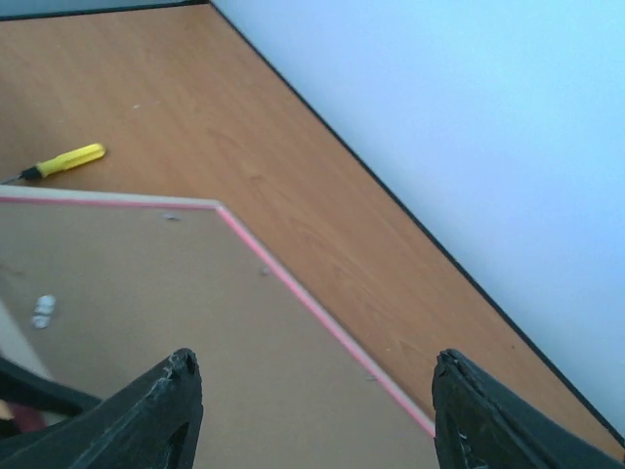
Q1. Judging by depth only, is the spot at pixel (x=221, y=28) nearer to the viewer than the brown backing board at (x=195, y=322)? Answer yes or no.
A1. no

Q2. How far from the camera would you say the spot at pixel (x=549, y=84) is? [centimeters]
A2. 47.2 cm

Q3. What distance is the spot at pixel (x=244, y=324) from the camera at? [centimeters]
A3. 42.7 cm

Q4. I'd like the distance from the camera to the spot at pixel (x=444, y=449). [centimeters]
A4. 8.5 cm

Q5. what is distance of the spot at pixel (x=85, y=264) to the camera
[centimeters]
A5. 35.8 cm

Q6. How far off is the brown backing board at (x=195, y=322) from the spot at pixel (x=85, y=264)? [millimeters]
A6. 118 mm

